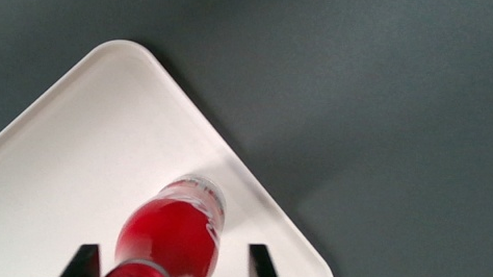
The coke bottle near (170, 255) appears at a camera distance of 167 mm.
